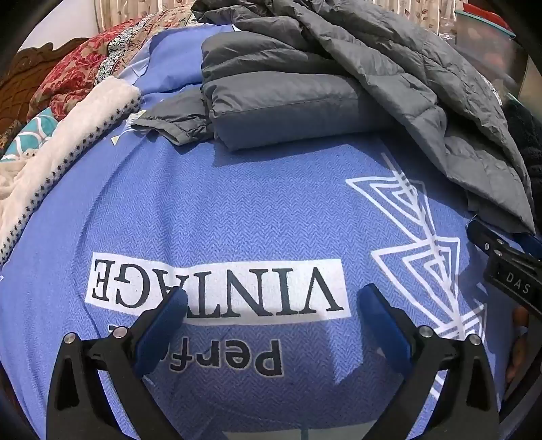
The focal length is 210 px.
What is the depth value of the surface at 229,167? Approx. 15.9 cm.
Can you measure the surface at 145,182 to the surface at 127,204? Approx. 2.5 cm.
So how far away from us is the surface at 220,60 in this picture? Approx. 17.2 cm.
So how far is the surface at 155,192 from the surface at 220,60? Approx. 16.9 cm.
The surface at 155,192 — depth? Approx. 14.5 cm.
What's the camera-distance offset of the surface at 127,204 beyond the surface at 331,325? Approx. 4.2 cm.
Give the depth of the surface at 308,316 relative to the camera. Approx. 9.9 cm.
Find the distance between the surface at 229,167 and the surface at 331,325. Approx. 13.4 cm.
